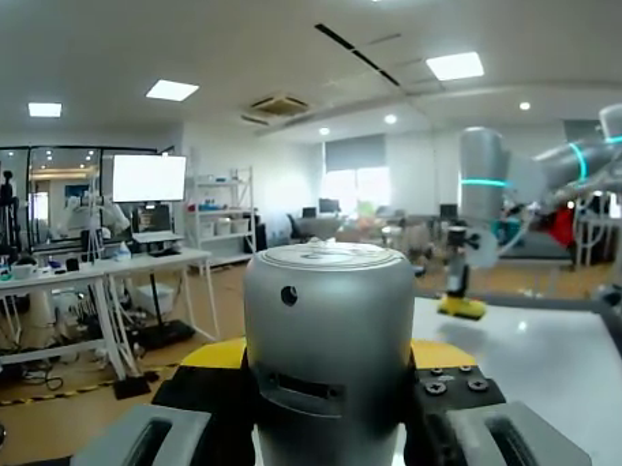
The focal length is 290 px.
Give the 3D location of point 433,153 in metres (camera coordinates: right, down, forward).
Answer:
(2.288, -1.496, 4.956)

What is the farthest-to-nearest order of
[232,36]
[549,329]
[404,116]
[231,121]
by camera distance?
[231,121] > [404,116] > [232,36] > [549,329]

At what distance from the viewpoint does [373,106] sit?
13.325ft

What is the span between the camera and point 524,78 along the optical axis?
8.375ft

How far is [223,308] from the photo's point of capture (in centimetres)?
292.6

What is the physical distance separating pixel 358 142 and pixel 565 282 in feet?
15.487

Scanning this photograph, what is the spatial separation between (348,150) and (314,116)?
4.828 ft

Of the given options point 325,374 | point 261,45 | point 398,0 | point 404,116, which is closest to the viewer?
point 325,374

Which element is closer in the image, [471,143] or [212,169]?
[471,143]

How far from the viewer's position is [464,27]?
73.13 inches

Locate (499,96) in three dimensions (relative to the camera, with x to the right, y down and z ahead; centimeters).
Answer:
(261.7, -190.5, 307.2)

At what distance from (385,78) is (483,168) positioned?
3.331m

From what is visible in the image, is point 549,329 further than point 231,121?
No

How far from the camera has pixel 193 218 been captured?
4.577 meters

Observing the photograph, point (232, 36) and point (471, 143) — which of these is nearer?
point (471, 143)

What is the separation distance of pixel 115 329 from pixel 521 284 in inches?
160.88

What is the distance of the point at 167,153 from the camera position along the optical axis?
4.876 m

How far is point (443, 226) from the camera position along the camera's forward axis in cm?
457.3

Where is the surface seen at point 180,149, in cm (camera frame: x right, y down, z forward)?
(-230.7, -143.0, 455.8)

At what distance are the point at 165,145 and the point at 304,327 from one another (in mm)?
5834

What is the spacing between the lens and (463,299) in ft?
1.869

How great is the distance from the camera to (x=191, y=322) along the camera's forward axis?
2286 mm

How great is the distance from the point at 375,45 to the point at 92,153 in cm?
512.6
